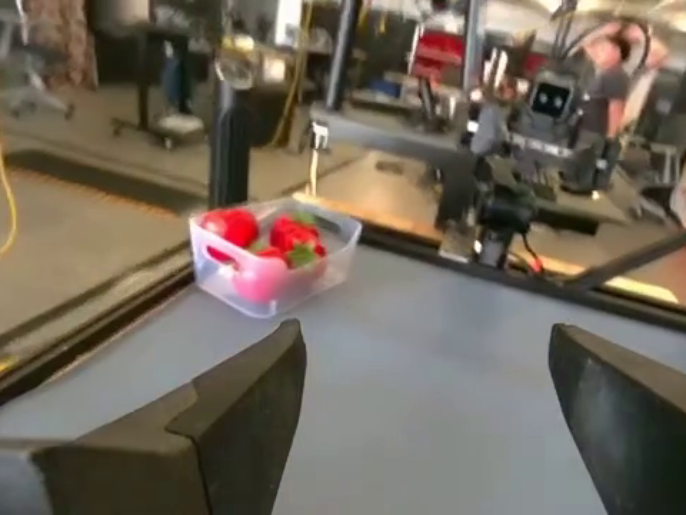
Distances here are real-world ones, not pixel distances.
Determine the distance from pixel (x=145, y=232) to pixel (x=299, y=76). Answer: 8.5 feet
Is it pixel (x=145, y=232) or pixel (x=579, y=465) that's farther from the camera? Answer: pixel (x=145, y=232)
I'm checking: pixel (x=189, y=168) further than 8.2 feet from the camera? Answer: yep
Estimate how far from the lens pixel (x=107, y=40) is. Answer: 15.7 feet
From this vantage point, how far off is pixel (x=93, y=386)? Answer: 1.4 feet
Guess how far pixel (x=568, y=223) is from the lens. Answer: 3.4 feet
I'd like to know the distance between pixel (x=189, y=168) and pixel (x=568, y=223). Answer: 11.0 feet
